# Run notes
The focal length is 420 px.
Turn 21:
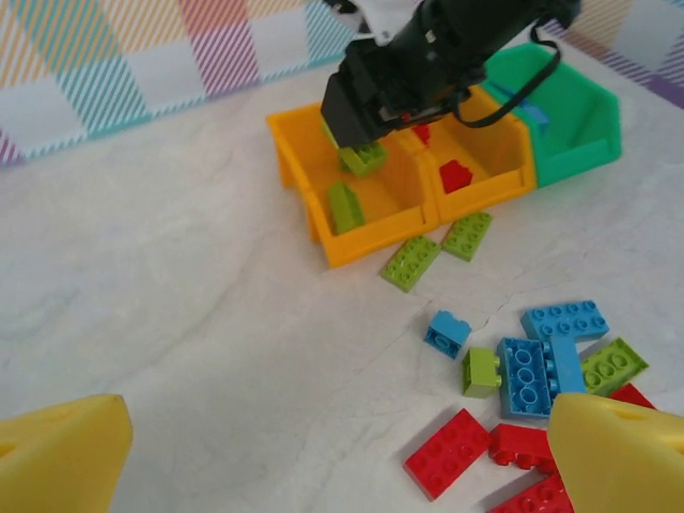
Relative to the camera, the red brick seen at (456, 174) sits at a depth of 471 millimetres.
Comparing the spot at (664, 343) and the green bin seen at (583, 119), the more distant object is the green bin seen at (583, 119).
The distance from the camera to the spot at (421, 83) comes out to 297 millimetres.
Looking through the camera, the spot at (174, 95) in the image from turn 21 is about 609 millimetres away.
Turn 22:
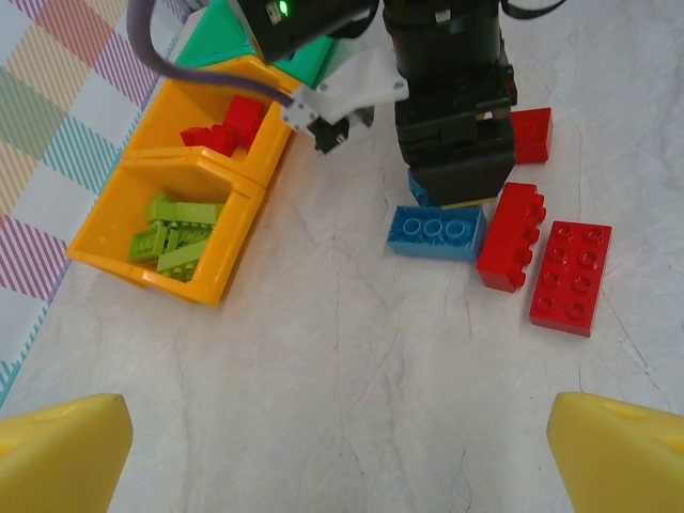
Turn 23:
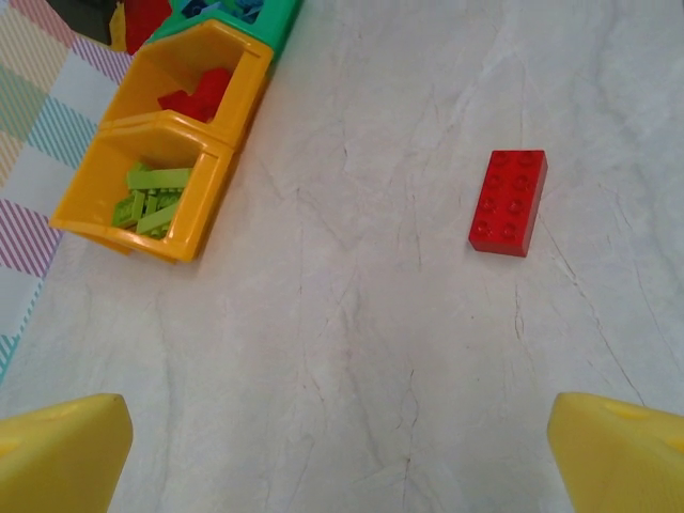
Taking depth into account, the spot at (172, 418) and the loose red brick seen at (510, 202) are 314 millimetres apart.
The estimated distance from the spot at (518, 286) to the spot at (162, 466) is 308 millimetres.
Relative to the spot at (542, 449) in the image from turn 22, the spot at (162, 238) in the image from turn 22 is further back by 202 millimetres.
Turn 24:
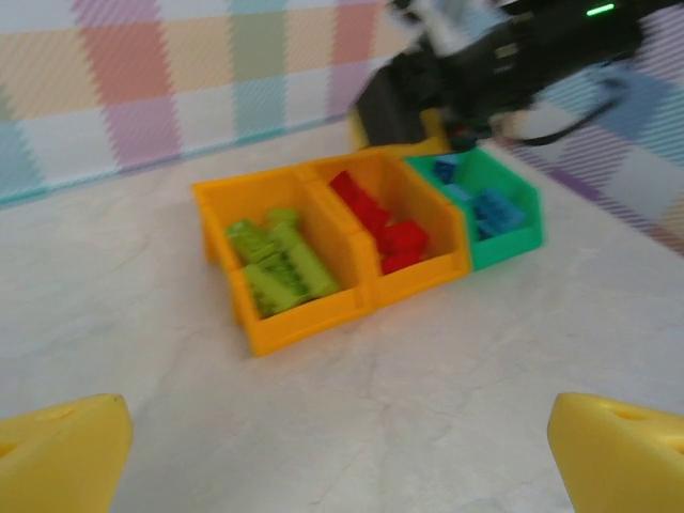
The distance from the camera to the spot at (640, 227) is 652 millimetres.
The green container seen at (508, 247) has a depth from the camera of 468 millimetres.
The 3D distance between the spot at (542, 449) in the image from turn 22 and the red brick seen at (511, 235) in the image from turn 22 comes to 122 millimetres.
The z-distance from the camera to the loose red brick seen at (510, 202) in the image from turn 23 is 250 millimetres.
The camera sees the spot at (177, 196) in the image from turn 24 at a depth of 524 millimetres.
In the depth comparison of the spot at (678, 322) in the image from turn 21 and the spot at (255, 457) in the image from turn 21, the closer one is the spot at (255, 457) in the image from turn 21.
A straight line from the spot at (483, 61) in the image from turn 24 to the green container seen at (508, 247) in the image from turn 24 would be 236 millimetres long.
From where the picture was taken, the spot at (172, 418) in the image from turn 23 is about 354 millimetres away.
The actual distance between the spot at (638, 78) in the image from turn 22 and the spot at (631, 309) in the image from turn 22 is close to 172 millimetres.
